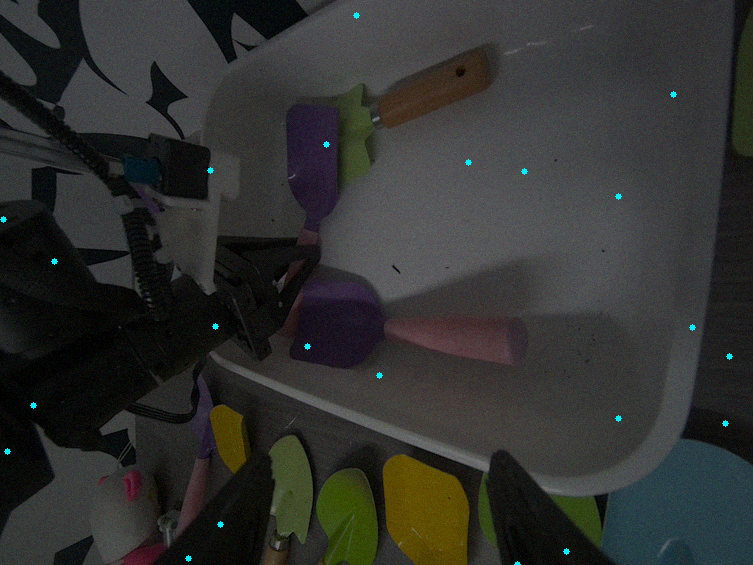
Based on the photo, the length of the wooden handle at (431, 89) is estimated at 0.08 m.
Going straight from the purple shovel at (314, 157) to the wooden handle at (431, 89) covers 0.12 m.
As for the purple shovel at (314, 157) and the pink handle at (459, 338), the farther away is the purple shovel.
